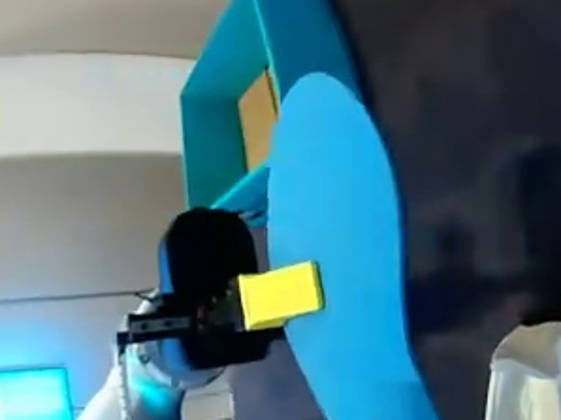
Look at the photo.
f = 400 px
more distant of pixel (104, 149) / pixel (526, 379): Pixel (104, 149)
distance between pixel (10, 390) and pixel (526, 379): 1686 millimeters
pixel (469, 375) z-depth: 365 millimeters
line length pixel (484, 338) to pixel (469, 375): 45 millimeters
